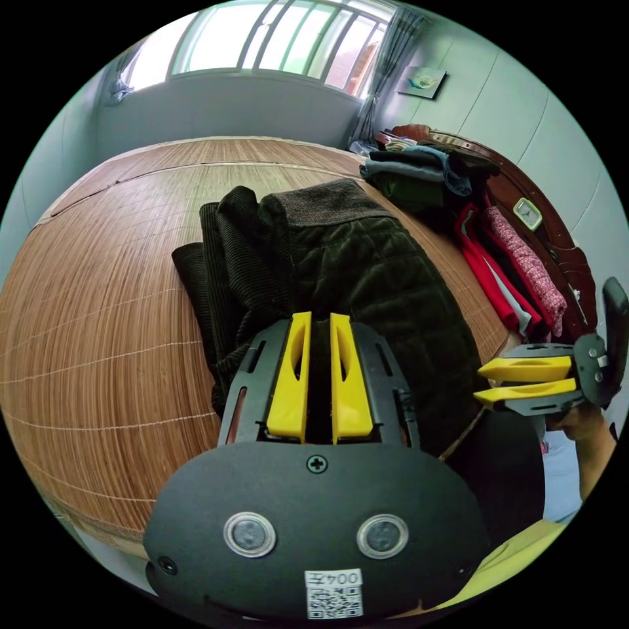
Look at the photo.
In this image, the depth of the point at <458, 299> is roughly 50.1 cm.
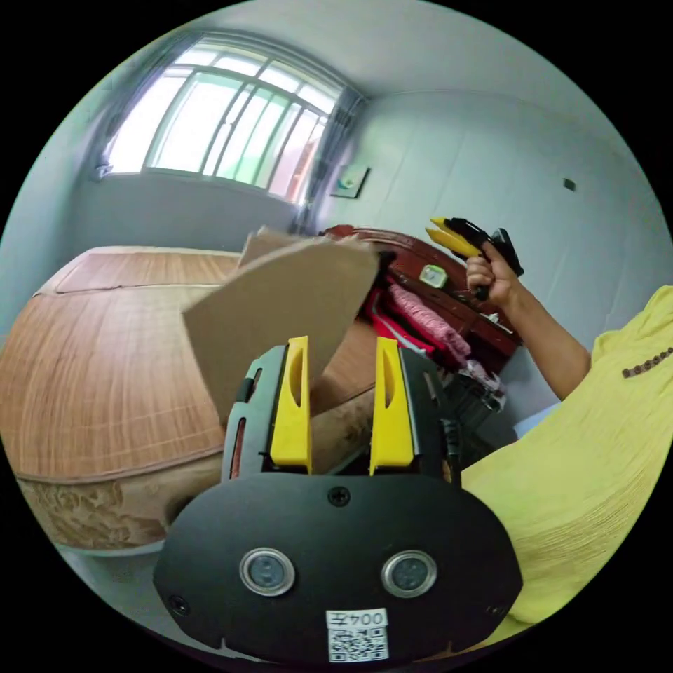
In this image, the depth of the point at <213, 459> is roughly 37.0 cm.
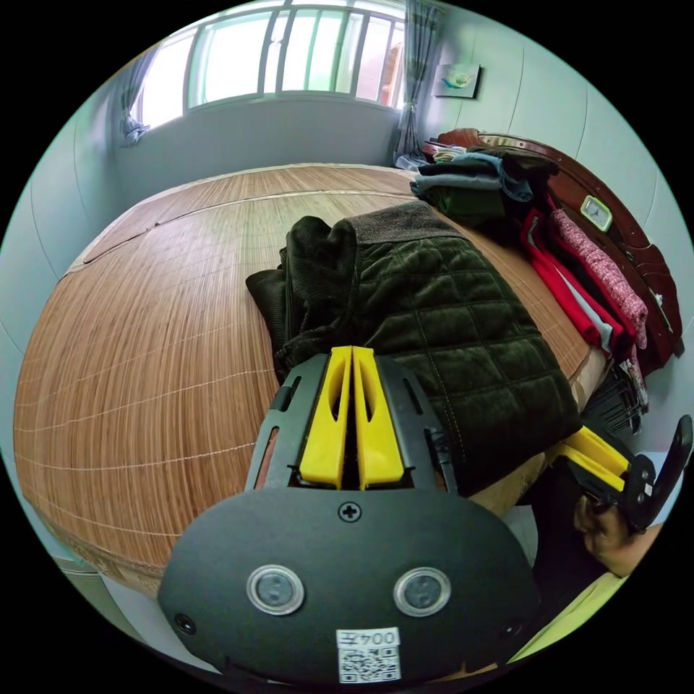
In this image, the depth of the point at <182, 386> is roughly 23.7 cm.
